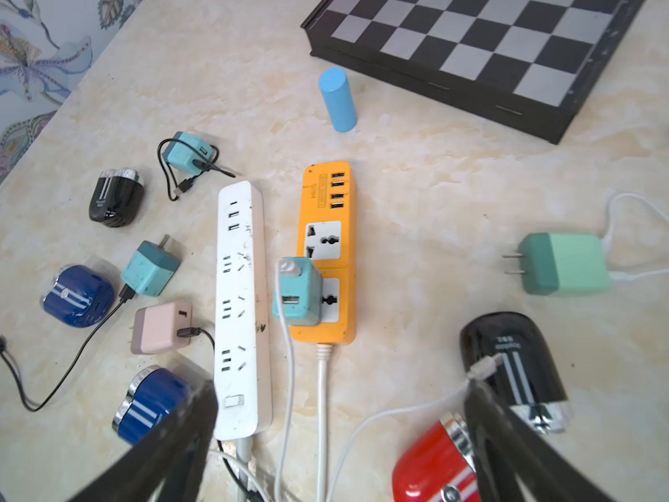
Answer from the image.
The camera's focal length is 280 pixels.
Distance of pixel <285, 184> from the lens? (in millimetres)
Its depth is about 326mm.

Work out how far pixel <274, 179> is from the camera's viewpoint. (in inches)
Close to 13.1in.

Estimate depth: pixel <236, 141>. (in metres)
It's about 0.371m away.

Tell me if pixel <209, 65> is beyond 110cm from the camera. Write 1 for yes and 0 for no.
0

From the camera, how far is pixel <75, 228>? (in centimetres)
Its depth is about 39.8cm.

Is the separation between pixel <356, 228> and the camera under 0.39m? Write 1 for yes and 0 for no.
1

